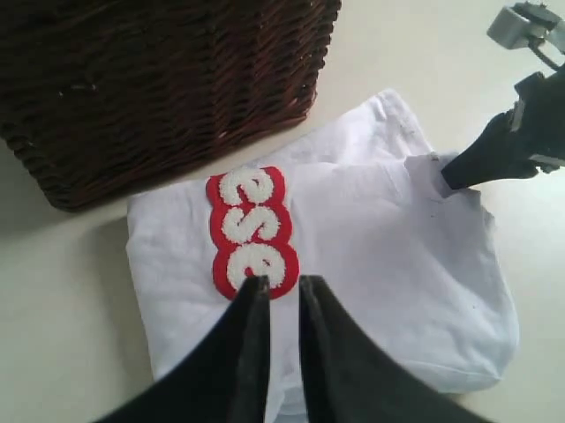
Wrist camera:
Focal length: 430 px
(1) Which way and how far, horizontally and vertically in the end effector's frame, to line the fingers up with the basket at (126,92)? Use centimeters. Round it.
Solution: 11 cm left, 3 cm up.
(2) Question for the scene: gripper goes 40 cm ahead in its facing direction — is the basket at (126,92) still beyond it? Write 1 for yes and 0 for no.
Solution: 0
